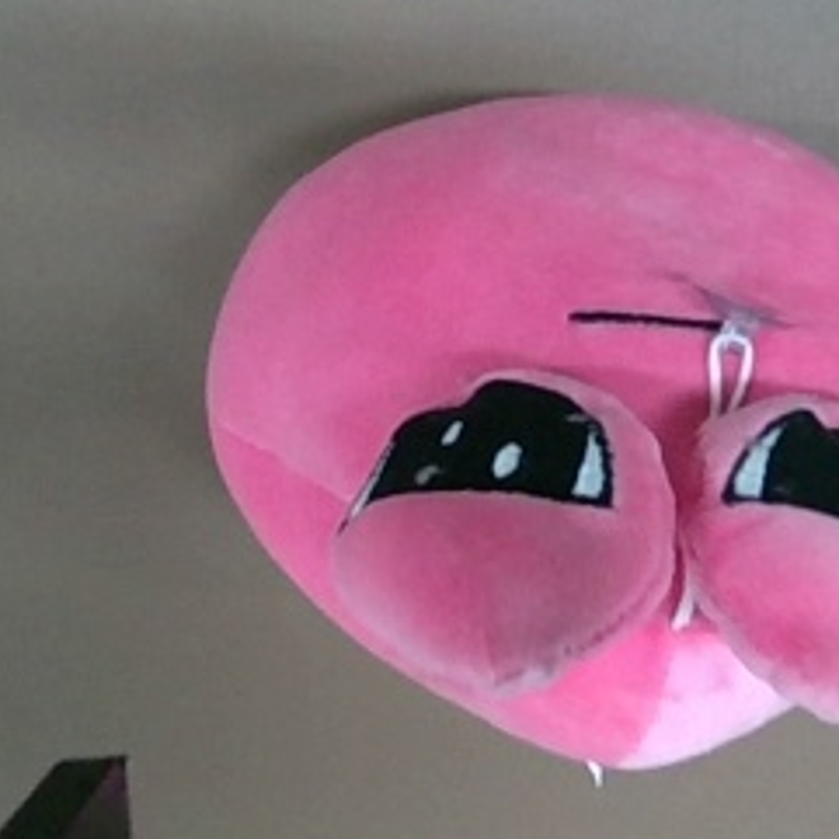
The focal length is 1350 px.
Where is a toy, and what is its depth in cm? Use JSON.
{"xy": [604, 402], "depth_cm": 24.1}
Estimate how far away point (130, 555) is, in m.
0.412
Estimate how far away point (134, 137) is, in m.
0.382
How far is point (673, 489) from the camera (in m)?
0.238
